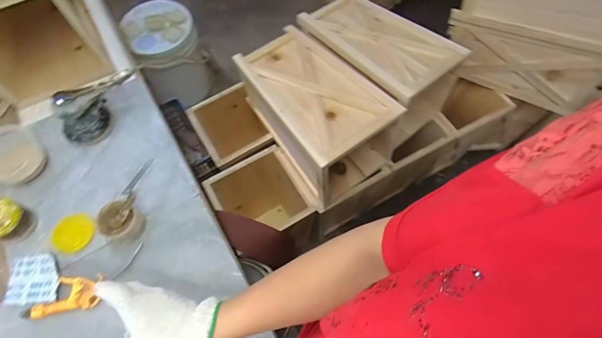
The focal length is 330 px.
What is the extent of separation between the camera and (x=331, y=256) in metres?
0.335

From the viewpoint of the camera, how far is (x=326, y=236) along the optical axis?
52.84 inches

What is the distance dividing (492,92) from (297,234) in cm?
84.9

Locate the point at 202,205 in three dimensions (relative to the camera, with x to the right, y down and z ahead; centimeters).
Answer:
(-21.0, 7.8, 71.3)

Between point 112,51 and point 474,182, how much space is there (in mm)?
959

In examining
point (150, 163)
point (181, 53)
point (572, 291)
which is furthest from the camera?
point (181, 53)

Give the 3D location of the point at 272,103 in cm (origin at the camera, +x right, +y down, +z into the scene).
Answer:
(-7.0, -16.3, 82.7)

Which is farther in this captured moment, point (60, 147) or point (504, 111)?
point (504, 111)

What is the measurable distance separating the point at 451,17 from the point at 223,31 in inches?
53.58

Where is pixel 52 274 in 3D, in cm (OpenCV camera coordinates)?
(-48.9, 20.8, 65.8)

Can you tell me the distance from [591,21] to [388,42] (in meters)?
0.494

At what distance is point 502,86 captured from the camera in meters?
1.083

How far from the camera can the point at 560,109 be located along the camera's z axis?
1.065m

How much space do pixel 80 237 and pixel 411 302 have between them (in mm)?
726

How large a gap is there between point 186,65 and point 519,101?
1263 millimetres

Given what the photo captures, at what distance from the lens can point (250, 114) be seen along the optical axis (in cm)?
122.4

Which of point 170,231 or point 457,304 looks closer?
point 457,304

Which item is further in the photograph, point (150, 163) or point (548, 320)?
point (150, 163)

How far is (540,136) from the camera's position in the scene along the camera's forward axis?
0.693 feet

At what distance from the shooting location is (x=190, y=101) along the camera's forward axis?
1542 mm

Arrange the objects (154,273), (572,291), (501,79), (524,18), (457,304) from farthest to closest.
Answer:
(501,79) > (524,18) > (154,273) > (457,304) > (572,291)

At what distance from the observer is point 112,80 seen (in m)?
0.786

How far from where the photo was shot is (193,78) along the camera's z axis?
4.802 ft
